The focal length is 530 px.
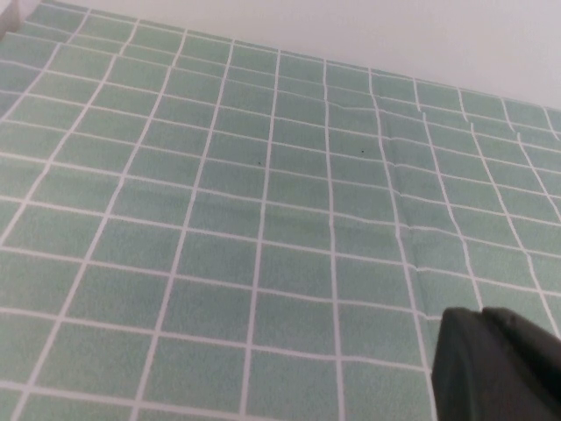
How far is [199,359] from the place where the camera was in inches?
9.89

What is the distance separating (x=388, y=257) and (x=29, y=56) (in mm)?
334

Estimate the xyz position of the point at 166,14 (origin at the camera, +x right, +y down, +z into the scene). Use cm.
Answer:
(-10.4, -19.4, 51.1)

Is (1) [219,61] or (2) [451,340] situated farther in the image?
(1) [219,61]

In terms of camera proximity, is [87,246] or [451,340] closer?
[451,340]

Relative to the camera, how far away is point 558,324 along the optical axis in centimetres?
30.2

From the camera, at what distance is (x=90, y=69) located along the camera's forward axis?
0.44 meters

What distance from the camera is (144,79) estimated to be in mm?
440

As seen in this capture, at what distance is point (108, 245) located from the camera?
0.986ft

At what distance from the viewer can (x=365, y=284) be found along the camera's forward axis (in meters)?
0.30

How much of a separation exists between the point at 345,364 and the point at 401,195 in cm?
15.4

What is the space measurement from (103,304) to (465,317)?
206 millimetres

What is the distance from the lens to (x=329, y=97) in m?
0.47

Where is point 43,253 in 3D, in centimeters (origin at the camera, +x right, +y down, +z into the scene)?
(-12.5, 2.0, 29.0)

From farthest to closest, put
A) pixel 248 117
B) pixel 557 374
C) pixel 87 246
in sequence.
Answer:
pixel 248 117 > pixel 87 246 > pixel 557 374

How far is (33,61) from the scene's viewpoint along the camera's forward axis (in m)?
0.43

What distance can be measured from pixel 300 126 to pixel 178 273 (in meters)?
0.19

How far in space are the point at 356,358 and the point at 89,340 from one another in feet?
0.42

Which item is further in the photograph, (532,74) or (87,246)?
(532,74)

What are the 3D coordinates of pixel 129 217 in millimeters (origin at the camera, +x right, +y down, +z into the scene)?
(-87, 0, 319)

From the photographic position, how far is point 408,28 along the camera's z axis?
19.51 inches

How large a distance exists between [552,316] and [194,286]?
0.21 m

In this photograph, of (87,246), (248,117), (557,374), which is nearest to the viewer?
(557,374)
